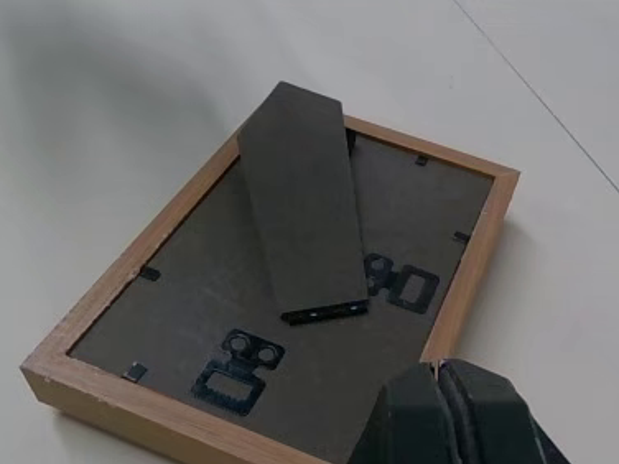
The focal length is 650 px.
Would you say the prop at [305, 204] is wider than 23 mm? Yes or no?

yes

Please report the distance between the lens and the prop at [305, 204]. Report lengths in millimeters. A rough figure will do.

about 238 mm

